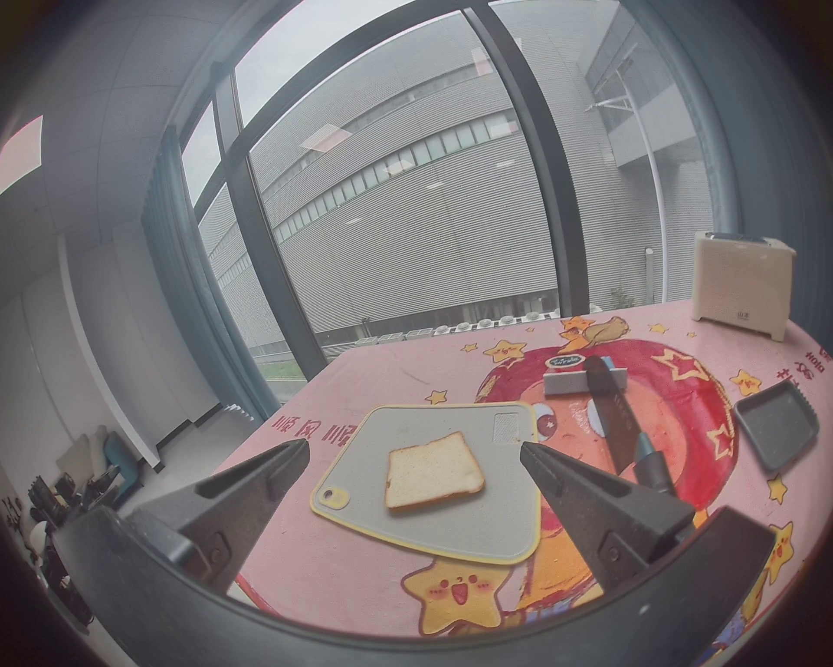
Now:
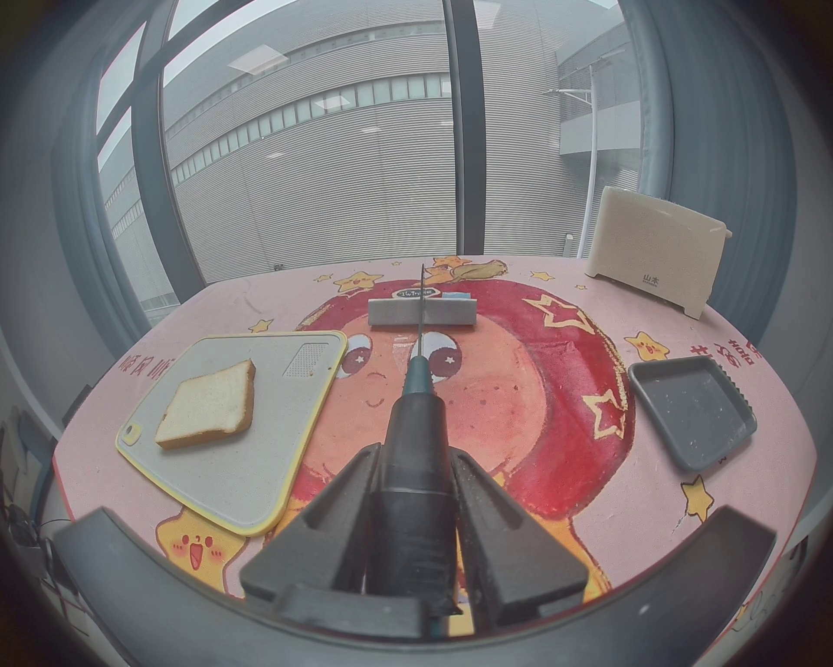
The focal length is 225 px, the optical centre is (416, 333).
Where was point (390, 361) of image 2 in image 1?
[574, 424]
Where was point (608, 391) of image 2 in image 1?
[722, 425]
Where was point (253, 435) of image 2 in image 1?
[491, 491]
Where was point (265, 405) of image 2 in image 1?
[490, 467]
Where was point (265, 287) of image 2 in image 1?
[415, 357]
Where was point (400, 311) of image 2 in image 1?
[570, 383]
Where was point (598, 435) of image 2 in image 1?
[717, 457]
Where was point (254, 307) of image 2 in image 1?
[417, 378]
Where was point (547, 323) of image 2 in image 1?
[674, 377]
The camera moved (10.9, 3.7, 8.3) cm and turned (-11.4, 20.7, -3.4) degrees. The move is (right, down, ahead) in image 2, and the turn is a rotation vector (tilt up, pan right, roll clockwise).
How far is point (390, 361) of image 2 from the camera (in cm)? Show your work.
Match in image 1: (574, 424)
Lens distortion: too large to triangulate
Estimated depth: about 19.4 cm
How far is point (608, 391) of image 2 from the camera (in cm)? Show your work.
Match in image 1: (722, 425)
Lens distortion: too large to triangulate
Estimated depth: about 14.7 cm
